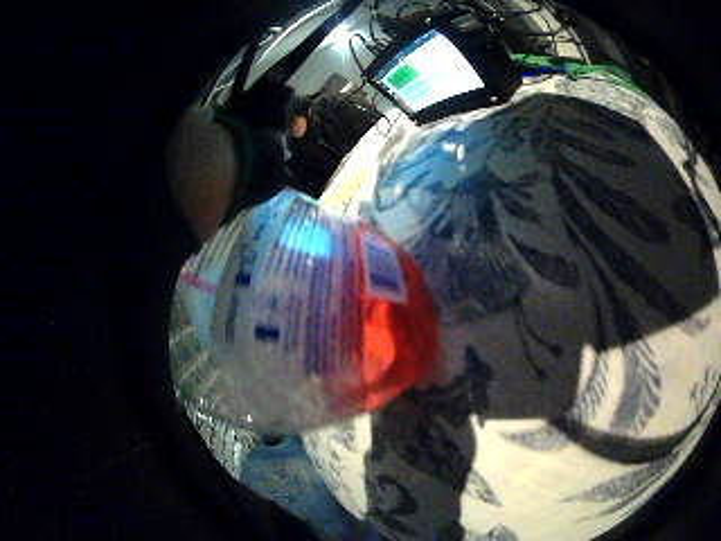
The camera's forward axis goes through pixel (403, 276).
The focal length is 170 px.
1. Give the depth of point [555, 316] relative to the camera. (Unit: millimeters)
Approximately 52 millimeters.
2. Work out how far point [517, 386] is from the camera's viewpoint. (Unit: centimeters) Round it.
5 centimeters or so.
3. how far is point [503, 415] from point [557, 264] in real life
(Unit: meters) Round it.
I get 0.07 meters.
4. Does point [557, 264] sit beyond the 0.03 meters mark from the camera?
Yep
